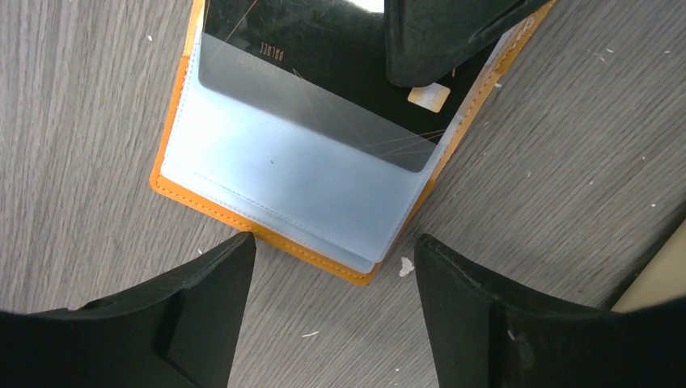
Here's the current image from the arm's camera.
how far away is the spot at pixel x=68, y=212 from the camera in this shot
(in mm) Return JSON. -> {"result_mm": 164}
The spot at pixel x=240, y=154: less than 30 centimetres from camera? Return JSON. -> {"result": true}
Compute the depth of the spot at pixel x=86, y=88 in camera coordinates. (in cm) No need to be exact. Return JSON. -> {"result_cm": 14}
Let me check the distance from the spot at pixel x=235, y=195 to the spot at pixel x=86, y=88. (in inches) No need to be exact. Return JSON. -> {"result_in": 3}
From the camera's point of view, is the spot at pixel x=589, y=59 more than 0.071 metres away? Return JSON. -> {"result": true}
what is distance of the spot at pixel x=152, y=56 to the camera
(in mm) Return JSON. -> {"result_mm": 128}
